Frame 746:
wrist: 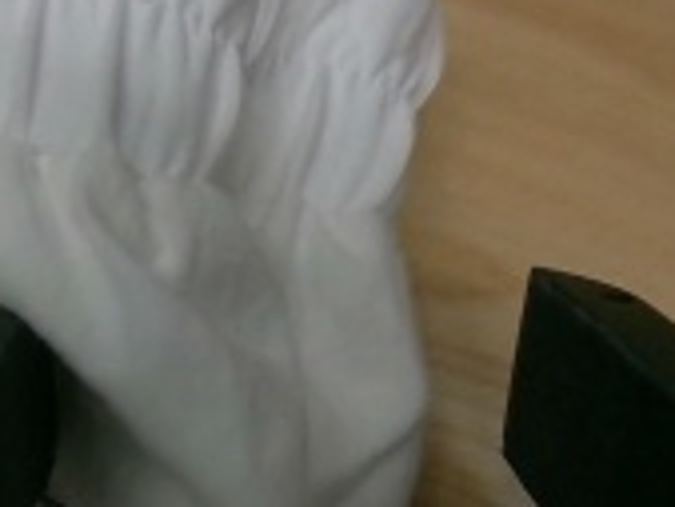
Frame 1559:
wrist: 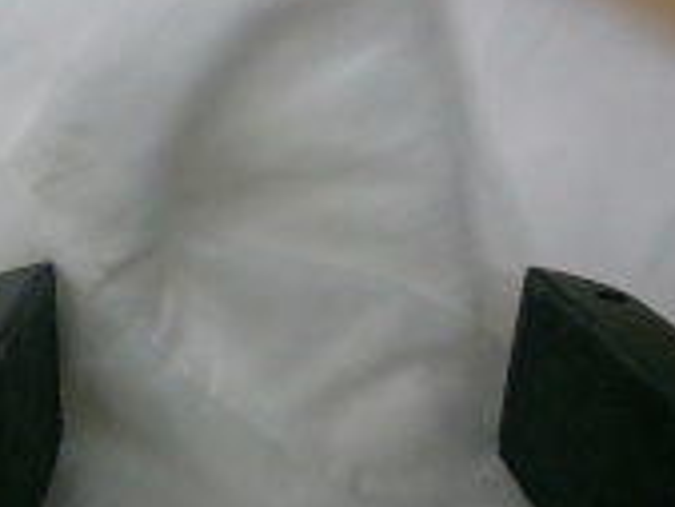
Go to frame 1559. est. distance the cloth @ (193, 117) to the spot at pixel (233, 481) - 6.3 centimetres
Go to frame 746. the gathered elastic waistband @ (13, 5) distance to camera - 12.1 centimetres
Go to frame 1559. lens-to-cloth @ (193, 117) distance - 14.4 centimetres
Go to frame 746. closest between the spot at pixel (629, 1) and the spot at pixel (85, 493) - the spot at pixel (85, 493)
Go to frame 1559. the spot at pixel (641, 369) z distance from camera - 8.0 centimetres
